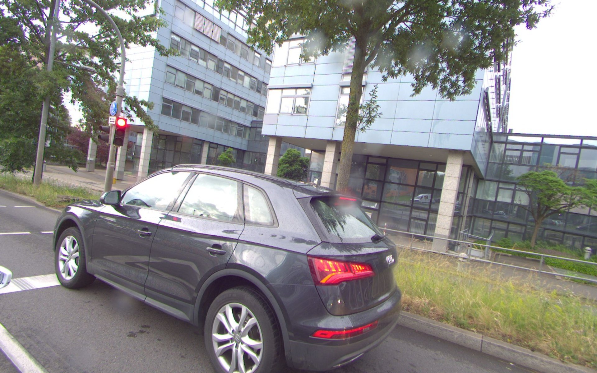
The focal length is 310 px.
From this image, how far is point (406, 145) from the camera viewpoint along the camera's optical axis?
17069 millimetres

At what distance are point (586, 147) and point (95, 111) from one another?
109 ft

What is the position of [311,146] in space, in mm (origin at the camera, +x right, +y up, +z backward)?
(980, 3840, -25503)

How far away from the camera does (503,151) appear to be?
2743cm

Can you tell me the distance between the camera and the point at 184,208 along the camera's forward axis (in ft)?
9.77

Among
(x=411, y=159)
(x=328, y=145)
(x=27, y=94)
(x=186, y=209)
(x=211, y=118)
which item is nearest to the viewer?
(x=186, y=209)

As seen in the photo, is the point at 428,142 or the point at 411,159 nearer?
the point at 428,142

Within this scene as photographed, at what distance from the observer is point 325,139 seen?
20.0 meters

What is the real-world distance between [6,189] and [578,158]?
3628 cm

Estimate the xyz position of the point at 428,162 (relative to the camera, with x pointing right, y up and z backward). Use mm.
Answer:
(9321, 2253, -22341)

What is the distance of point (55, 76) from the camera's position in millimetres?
11396

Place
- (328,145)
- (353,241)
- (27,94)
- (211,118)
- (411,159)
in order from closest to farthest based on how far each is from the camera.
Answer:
(353,241) < (27,94) < (328,145) < (411,159) < (211,118)

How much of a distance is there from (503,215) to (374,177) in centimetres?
1200

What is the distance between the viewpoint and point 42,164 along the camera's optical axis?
39.9ft

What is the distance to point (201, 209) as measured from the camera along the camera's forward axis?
3380mm

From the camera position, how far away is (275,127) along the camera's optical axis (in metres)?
22.2

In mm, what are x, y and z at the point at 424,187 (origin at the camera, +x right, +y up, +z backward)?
(9141, 501, -22442)

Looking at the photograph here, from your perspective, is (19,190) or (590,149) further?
(590,149)

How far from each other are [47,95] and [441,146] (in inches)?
697

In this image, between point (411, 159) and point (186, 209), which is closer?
point (186, 209)

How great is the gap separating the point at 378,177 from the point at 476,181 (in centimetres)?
818

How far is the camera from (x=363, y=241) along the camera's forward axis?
10.5 ft

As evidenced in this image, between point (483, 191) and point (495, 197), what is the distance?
1.09 metres
